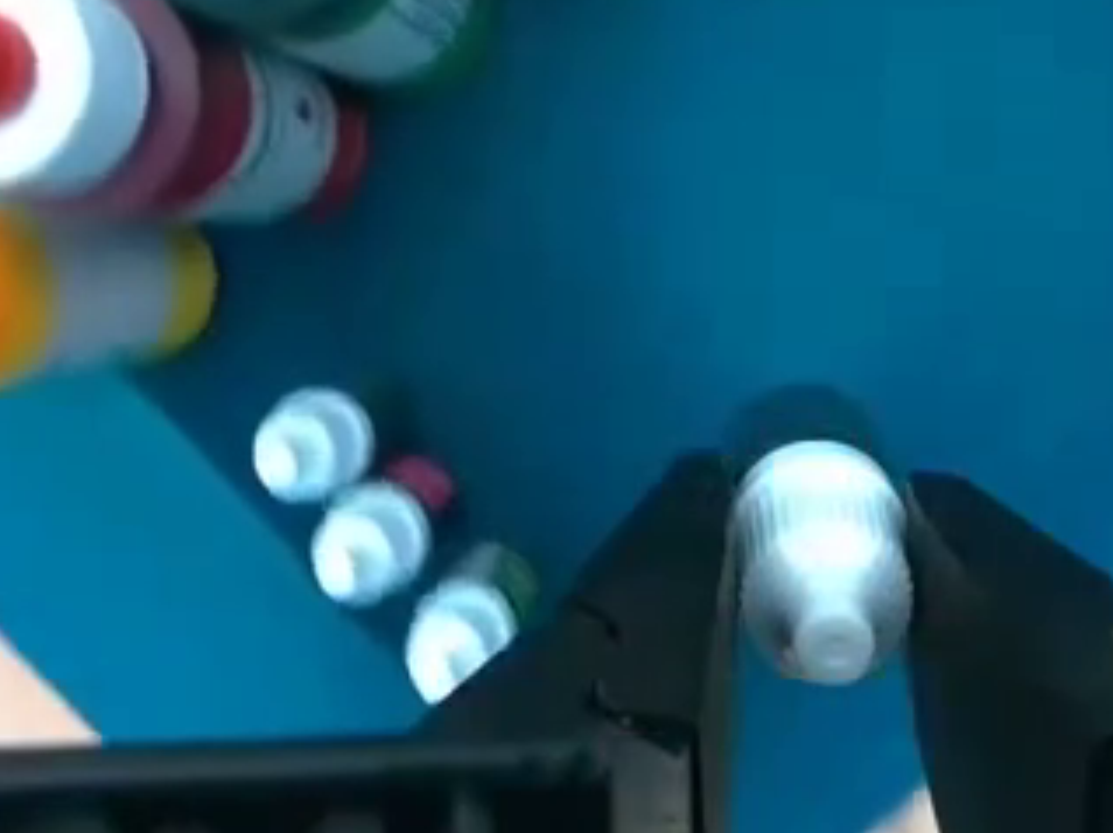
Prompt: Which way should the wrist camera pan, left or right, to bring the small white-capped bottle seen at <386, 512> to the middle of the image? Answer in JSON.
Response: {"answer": "left"}

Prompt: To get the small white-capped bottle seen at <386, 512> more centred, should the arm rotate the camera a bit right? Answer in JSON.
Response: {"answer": "no"}

